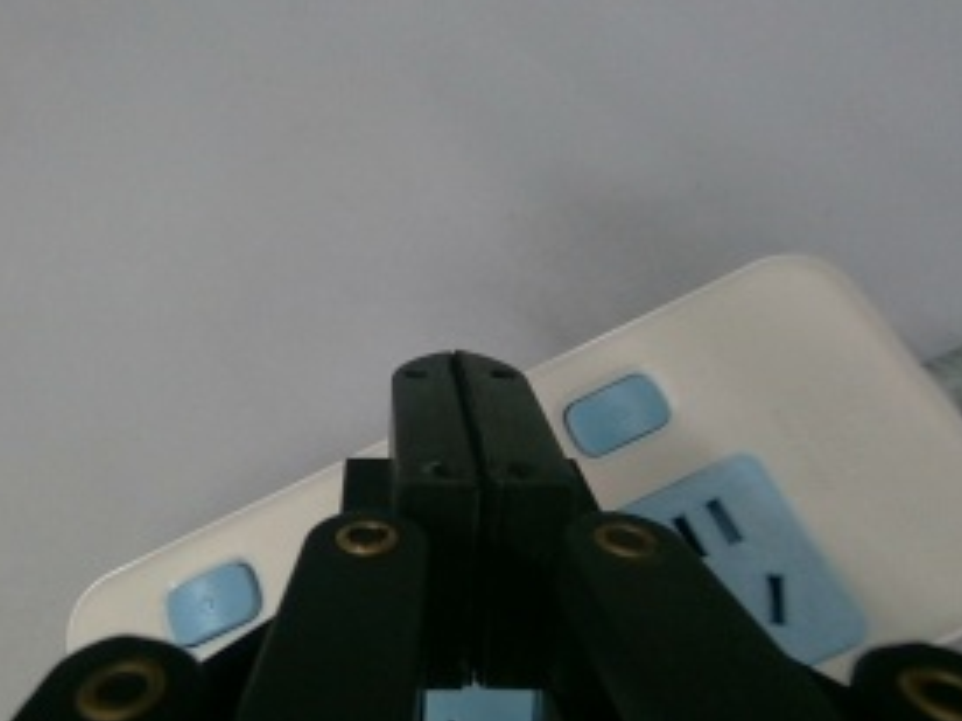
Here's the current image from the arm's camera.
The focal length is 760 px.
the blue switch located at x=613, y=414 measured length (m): 0.018
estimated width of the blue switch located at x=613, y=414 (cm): 1.2
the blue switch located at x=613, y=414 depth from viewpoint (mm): 141
